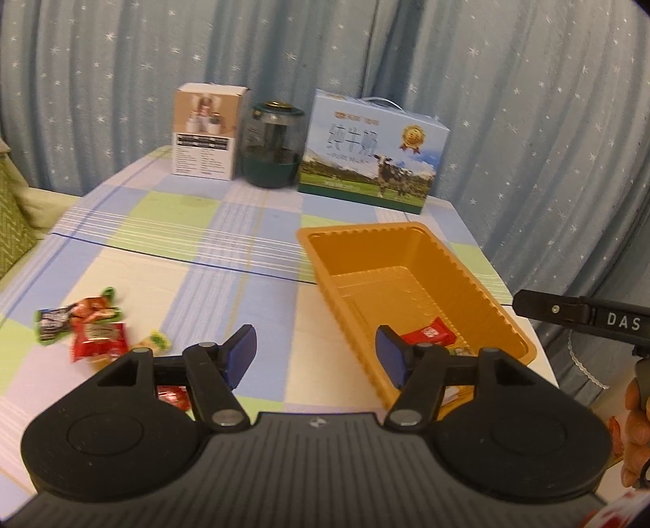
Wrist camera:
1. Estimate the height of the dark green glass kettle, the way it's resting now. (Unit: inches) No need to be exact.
6
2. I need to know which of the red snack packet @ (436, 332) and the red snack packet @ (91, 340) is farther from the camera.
red snack packet @ (436, 332)
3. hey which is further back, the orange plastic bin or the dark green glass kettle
dark green glass kettle
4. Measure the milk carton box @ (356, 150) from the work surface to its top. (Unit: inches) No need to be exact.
8
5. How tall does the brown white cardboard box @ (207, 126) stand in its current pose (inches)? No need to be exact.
7
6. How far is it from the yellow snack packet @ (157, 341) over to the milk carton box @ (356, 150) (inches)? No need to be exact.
19
